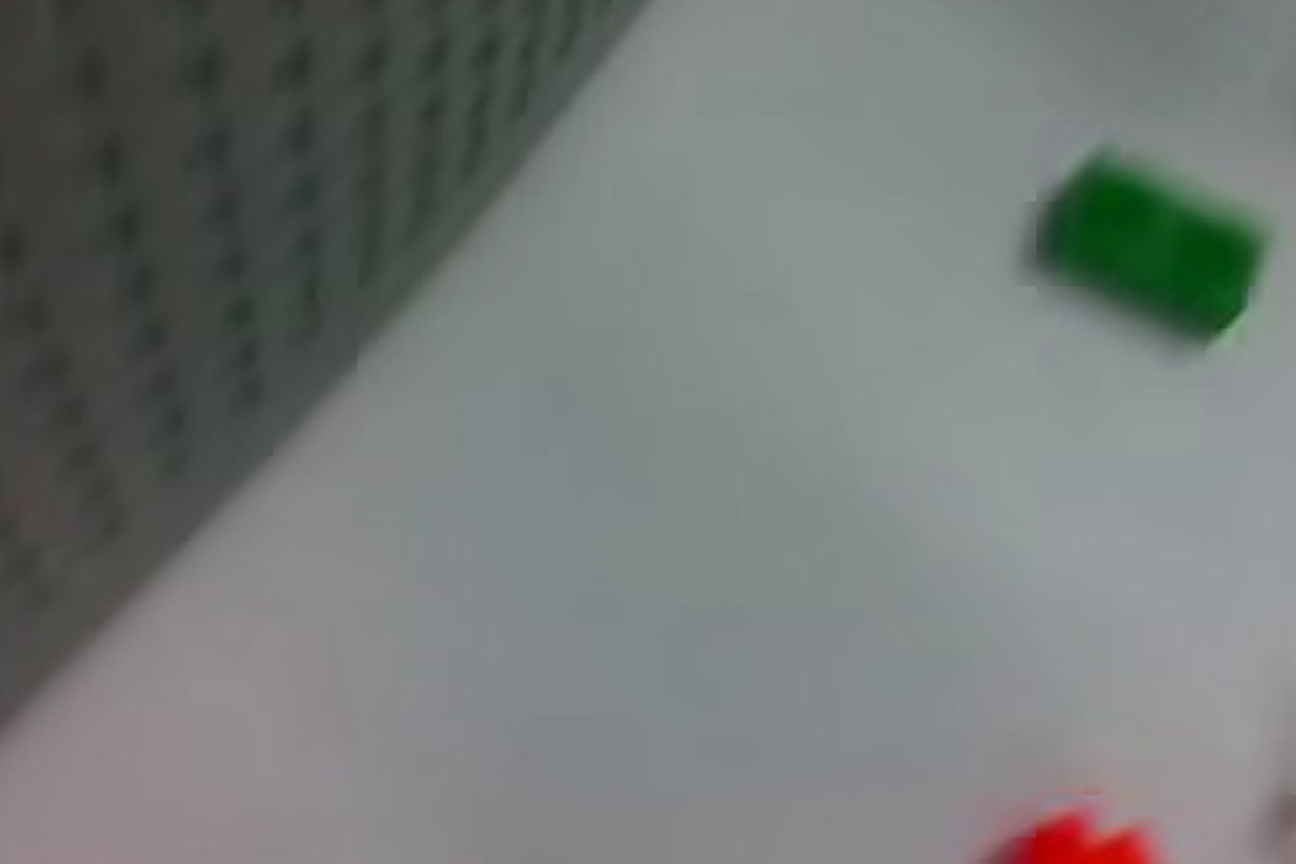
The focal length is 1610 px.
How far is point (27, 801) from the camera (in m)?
0.199
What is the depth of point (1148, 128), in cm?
27.0
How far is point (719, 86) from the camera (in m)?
0.255
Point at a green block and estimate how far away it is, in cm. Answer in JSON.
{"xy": [1130, 234], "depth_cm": 25.0}
